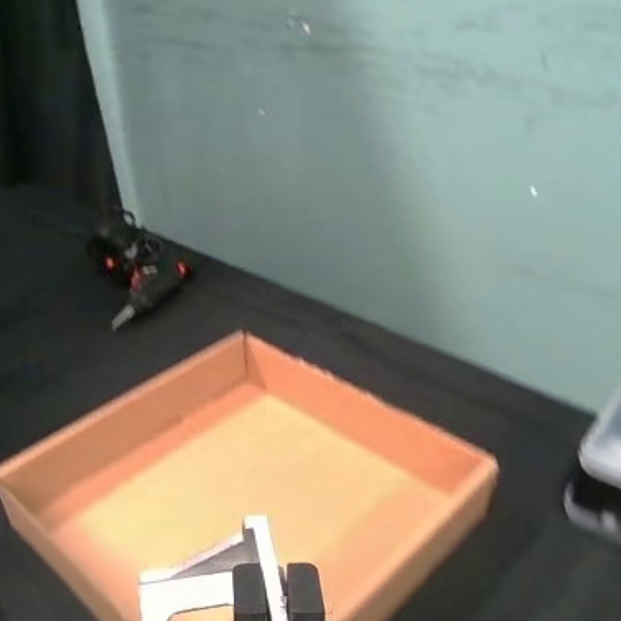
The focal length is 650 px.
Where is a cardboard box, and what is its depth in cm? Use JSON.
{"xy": [244, 429], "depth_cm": 44.4}
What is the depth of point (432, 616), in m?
0.32
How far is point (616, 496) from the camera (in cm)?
33.8
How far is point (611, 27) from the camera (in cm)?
55.9
